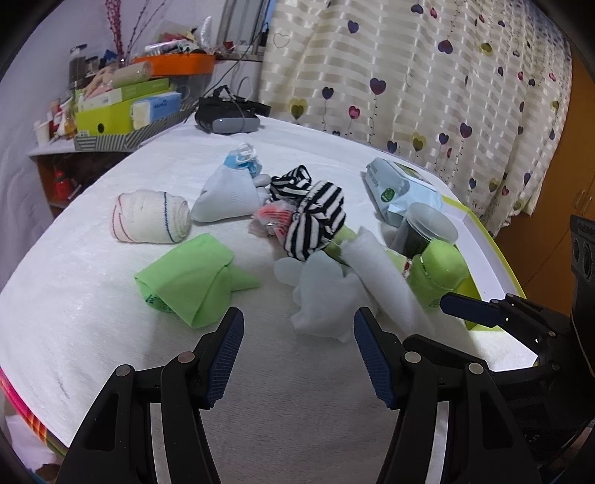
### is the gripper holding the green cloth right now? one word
No

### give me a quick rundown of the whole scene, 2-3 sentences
Two black gripper fingers reach in over a white-covered table holding a loose group of soft items, including a green cloth, a rolled white one and a black-and-white striped one. A pack, a grey cup-like item and a green rounded container sit to the right, near a shallow white tray with a green edge. Behind are a cluttered side surface on the left, a patterned curtain and a brown wooden cabinet on the right.

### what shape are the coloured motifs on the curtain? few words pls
Heart-shaped.

### Of pixel 318,151 and pixel 351,338, which has the smaller depth?
Pixel 351,338.

